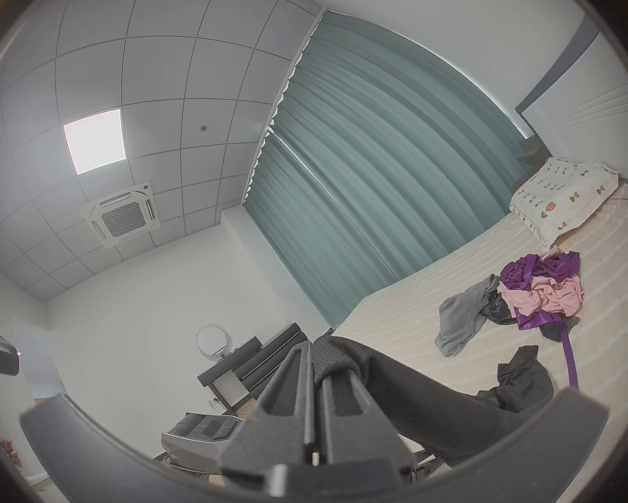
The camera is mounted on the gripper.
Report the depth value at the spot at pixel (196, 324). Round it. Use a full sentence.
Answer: Measured from the camera, the spot at pixel (196, 324) is 2.4 metres away.
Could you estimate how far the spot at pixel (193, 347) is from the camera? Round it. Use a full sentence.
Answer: Along the camera's viewing axis, the spot at pixel (193, 347) is 2.3 metres out.
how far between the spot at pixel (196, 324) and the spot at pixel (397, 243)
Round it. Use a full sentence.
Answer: The distance from the spot at pixel (196, 324) to the spot at pixel (397, 243) is 3.0 metres.
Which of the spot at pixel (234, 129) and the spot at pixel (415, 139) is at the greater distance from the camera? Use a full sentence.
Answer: Of the spot at pixel (234, 129) and the spot at pixel (415, 139), the one sitting further away is the spot at pixel (234, 129).
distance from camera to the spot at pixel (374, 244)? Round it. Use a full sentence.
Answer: Looking through the camera, the spot at pixel (374, 244) is about 1.9 metres away.
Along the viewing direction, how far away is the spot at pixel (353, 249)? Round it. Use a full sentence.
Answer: Along the camera's viewing axis, the spot at pixel (353, 249) is 2.1 metres out.
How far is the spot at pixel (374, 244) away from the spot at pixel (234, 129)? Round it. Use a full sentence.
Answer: The 3D distance between the spot at pixel (374, 244) and the spot at pixel (234, 129) comes to 2.2 metres.
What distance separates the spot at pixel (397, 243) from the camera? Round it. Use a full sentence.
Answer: The camera sees the spot at pixel (397, 243) at a depth of 1.8 metres.
